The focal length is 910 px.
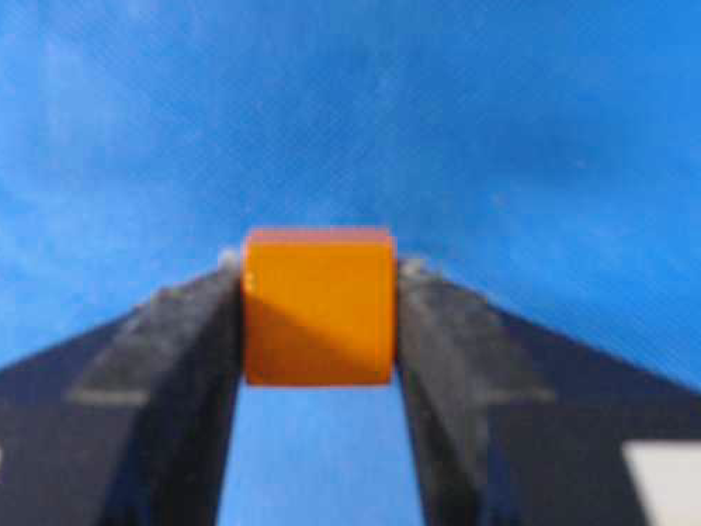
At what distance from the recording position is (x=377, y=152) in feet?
0.65

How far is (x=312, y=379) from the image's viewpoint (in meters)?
0.15

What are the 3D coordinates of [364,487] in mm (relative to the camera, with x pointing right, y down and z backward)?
(3, 52, -212)

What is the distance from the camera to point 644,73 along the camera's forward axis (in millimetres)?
198

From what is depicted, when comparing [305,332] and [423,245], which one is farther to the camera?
[423,245]

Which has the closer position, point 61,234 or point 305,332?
point 305,332

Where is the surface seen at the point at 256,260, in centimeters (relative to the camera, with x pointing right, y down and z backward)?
(-1.5, 0.0, -14.5)

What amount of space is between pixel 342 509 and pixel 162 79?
0.347 feet

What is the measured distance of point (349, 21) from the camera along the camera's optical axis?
19.4 centimetres

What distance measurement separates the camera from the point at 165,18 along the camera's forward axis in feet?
0.63

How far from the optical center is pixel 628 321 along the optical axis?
0.682 feet

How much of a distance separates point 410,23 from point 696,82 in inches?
2.49

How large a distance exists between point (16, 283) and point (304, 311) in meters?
0.09

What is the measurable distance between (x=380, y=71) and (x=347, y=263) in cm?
6.6

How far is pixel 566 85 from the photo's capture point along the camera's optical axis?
0.20 meters

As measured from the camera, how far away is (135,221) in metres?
0.20

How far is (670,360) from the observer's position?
210 mm

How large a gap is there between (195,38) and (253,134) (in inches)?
0.93

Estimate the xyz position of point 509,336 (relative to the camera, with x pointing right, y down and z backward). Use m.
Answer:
(0.019, 0.009, -0.109)

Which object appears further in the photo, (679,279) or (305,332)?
(679,279)
